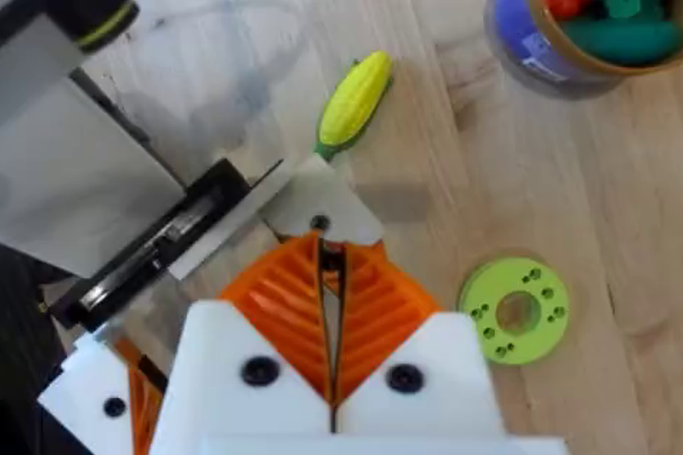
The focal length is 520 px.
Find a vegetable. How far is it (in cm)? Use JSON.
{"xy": [355, 99], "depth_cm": 39.0}
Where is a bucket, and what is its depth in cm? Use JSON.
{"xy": [526, 49], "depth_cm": 37.8}
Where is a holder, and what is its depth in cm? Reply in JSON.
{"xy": [320, 217], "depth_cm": 25.2}
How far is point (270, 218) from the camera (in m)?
0.245
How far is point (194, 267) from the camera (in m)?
0.235
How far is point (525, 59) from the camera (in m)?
0.389
